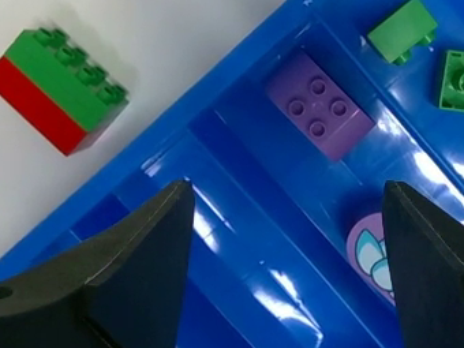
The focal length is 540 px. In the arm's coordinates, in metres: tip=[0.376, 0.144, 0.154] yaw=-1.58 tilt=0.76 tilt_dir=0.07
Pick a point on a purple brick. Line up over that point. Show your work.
Purple brick: at (321, 105)
Spot straight below the gripper: (307, 129)
Offset right in the picture ≈ 0.008 m
Offset up in the picture ≈ 0.013 m
Picture right, in the arm's axes = (cos(yaw), sin(yaw)) = (cos(-1.58), sin(-1.58)) = (-0.009, -1.000)
Picture up, in the arm's axes = (-sin(yaw), cos(yaw)) = (1.000, -0.009)
Move = offset right · picture right + offset up · picture up = 0.008 · (-0.009, -1.000) + 0.013 · (1.000, -0.009) = (0.013, -0.008) m
New position = tip + move = (0.376, 0.144) + (0.013, -0.008) = (0.389, 0.136) m
Length of the move = √(0.013² + (-0.008)²) = 0.015 m
Already lined up (within 0.02 m)? 0.015 < 0.02, so yes
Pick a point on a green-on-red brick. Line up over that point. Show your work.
Green-on-red brick: at (56, 89)
Spot straight below the gripper: (307, 129)
Offset right in the picture ≈ -0.137 m
Offset up in the picture ≈ 0.022 m
Picture right, in the arm's axes = (cos(yaw), sin(yaw)) = (cos(-1.58), sin(-1.58)) = (-0.009, -1.000)
Picture up, in the arm's axes = (-sin(yaw), cos(yaw)) = (1.000, -0.009)
Move = offset right · picture right + offset up · picture up = -0.137 · (-0.009, -1.000) + 0.022 · (1.000, -0.009) = (0.023, 0.137) m
New position = tip + move = (0.376, 0.144) + (0.023, 0.137) = (0.399, 0.281) m
Length of the move = √(0.023² + 0.137²) = 0.139 m
Already lined up (within 0.02 m)? 0.139 ≥ 0.02, so no
